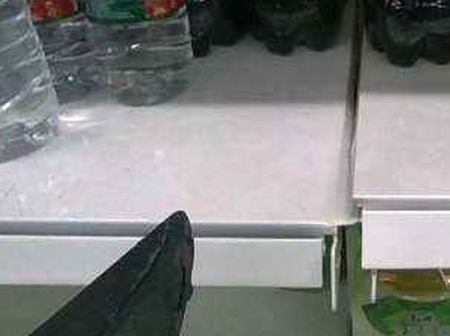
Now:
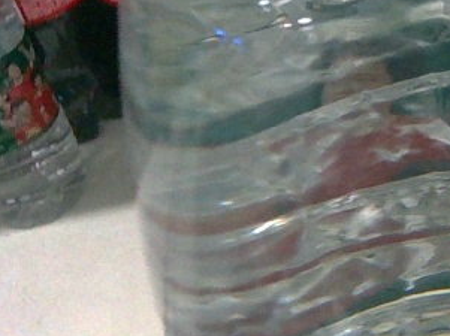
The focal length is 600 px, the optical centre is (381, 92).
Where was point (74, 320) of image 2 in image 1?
[156, 174]
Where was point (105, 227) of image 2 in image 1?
[198, 117]
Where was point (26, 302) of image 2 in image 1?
[121, 155]
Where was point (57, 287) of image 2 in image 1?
[148, 150]
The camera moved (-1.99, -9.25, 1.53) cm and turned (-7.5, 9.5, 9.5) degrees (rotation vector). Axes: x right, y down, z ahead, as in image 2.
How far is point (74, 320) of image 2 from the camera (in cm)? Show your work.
In image 1: (156, 174)
Lens distortion: small
With the camera's turn undone = (156, 174) rotated by (7.5, -9.5, -9.5) degrees = (50, 145)
Disparity in y = 145 - 320 = -175 px
Pixels from centre = 145 - 92 = 53 px
Depth = (focal length * move down - pixels from centre * move ahead) / disparity = (600 * (-9.25) - 53 * 1.53) / (-175) = (-5550 - 81.09) / (-175) = -5631.09 / (-175) = 32.2 cm
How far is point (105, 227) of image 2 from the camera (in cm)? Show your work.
In image 1: (198, 117)
Lens distortion: small
With the camera's turn undone = (198, 117) rotated by (7.5, -9.5, -9.5) degrees = (83, 78)
Disparity in y = 78 - 227 = -149 px
Pixels from centre = 78 - 92 = -14 px
Depth = (focal length * move down - pixels from centre * move ahead) / disparity = (600 * (-9.25) - (-14) * 1.53) / (-149) = (-5550 - (-21.42)) / (-149) = -5528.58 / (-149) = 37.1 cm
